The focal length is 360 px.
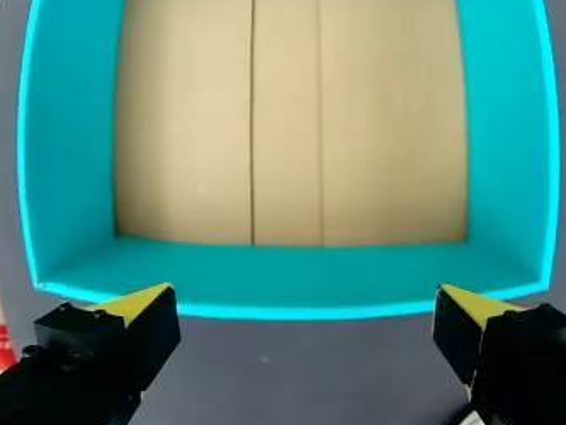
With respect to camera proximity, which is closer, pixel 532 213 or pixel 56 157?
pixel 532 213

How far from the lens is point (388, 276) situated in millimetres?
254

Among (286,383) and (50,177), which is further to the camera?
(286,383)

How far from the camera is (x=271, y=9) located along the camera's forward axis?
1.001 ft

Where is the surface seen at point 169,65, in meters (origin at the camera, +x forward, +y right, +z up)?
(0.320, -0.115, 0.140)

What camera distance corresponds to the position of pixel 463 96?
30.9 centimetres

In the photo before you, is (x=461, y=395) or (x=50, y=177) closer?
(x=50, y=177)

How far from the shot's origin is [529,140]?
8.31 inches

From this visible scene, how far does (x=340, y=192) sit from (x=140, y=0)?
0.29m

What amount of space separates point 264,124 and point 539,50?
0.792 feet

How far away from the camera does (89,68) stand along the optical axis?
0.28m

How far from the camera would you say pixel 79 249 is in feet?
0.92

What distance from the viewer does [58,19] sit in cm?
21.7

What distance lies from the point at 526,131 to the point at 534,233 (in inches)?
2.95

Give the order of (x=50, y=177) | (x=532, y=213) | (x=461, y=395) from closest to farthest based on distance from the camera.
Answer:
1. (x=532, y=213)
2. (x=50, y=177)
3. (x=461, y=395)

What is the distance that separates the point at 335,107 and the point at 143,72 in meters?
0.20

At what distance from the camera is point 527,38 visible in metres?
0.19

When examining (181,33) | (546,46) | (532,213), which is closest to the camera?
(546,46)

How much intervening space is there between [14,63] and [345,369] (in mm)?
539

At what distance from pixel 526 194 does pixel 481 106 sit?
102mm

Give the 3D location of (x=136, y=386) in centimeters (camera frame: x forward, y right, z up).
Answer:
(8.1, -3.8, -4.7)

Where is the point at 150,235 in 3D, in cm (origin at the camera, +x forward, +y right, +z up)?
(35.0, -13.4, -2.6)

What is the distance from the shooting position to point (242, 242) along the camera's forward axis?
34.3 centimetres
